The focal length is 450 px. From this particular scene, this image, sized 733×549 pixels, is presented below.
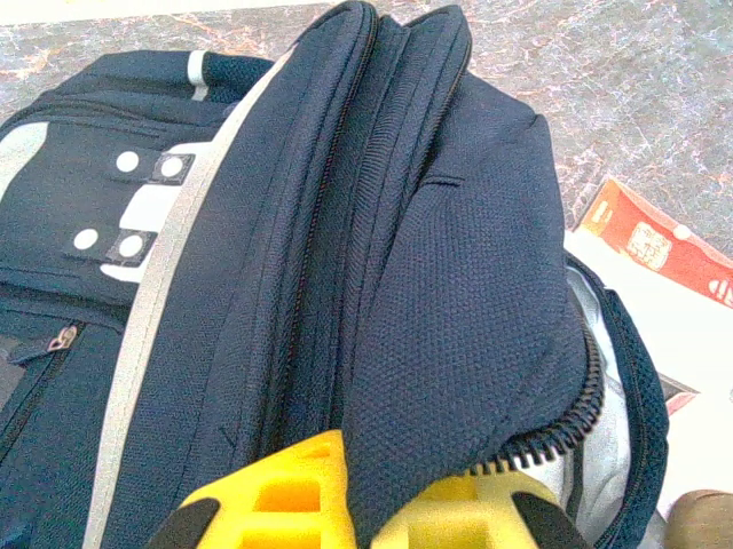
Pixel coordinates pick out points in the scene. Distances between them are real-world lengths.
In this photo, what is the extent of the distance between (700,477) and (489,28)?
0.46 meters

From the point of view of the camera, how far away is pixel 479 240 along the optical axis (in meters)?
0.08

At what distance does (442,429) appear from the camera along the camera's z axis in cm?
6.2

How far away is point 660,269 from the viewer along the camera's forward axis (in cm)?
39.8

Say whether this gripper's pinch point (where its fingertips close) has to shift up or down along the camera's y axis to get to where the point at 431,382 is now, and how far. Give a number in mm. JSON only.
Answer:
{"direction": "up", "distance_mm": 19}

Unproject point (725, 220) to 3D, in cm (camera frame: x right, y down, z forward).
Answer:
(35.4, -5.4, 43.3)

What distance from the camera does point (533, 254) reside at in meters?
0.08

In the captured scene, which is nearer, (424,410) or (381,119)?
(424,410)

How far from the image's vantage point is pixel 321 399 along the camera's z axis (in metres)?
0.11

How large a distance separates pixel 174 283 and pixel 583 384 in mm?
103

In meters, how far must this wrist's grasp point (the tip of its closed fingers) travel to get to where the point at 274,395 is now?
0.03

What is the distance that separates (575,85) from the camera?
0.46 metres

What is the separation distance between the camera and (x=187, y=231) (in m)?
0.13

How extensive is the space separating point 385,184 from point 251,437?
6.4cm

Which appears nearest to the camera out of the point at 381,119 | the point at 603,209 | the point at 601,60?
the point at 381,119

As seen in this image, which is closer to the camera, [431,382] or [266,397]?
[431,382]

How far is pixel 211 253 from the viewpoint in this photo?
0.400 feet

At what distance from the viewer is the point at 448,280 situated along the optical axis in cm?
7.9

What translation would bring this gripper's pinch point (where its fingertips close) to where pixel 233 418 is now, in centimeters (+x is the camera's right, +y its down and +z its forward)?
(-3.0, -0.2, 0.9)

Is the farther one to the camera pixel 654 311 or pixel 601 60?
pixel 601 60

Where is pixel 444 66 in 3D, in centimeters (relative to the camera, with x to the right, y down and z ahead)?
(2.3, -5.8, 12.5)

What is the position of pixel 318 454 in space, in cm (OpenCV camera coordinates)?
(-0.7, 3.1, 7.7)

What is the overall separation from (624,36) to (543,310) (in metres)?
0.56

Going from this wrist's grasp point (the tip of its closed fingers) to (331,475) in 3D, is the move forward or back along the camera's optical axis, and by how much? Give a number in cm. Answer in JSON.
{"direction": "back", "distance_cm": 2.4}

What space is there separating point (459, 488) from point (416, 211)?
5.2cm

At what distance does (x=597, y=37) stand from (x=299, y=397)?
548 millimetres

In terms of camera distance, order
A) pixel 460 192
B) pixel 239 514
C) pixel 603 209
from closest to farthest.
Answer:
pixel 239 514 → pixel 460 192 → pixel 603 209
